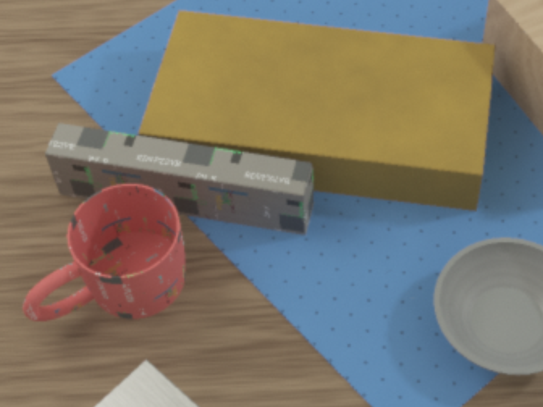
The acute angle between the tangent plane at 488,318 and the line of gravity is 90 deg.
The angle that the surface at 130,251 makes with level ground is 0 deg.
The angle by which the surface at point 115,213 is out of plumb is 3 deg.
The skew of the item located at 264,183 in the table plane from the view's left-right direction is 13 deg.
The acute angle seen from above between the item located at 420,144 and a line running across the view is 11 deg.
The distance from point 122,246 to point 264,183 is 11cm.
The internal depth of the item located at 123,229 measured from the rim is 5cm.
